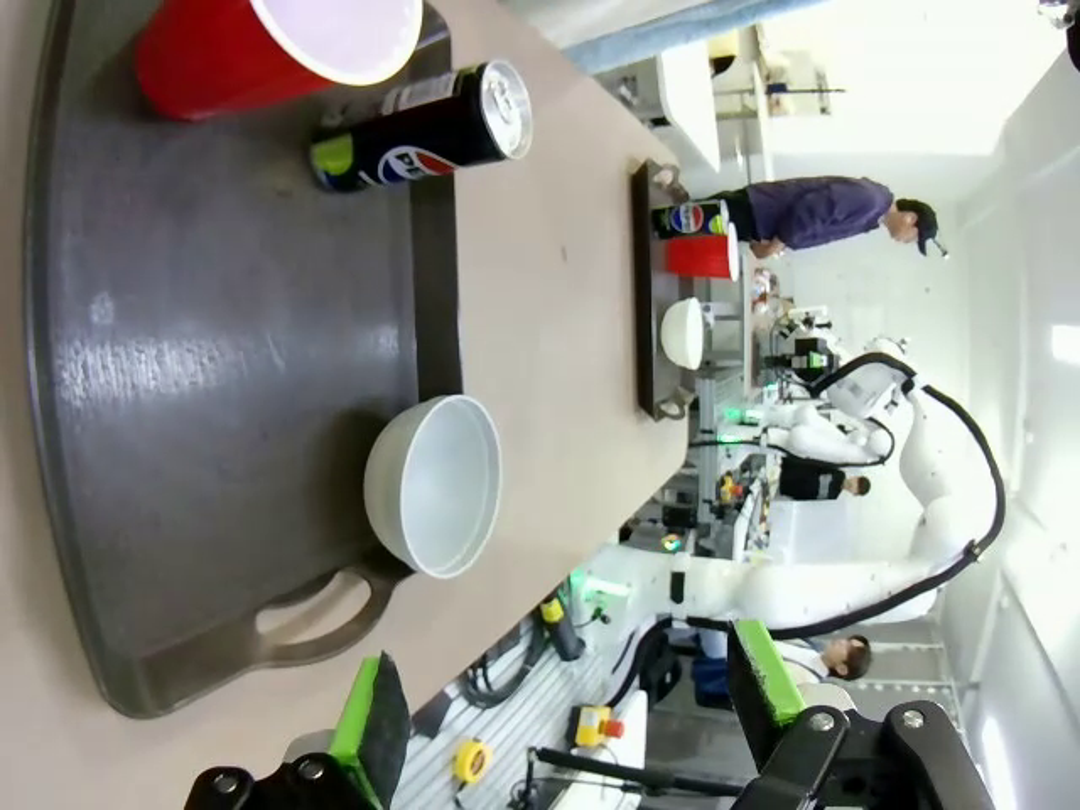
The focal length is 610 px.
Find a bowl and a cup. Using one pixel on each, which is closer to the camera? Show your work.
Bowl: at (436, 486), depth ~ 40.7 cm
Cup: at (270, 51), depth ~ 16.1 cm
Comparison: 16.1 < 40.7
Answer: cup
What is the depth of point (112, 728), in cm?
20.5
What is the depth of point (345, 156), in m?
0.290
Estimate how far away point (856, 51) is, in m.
3.112
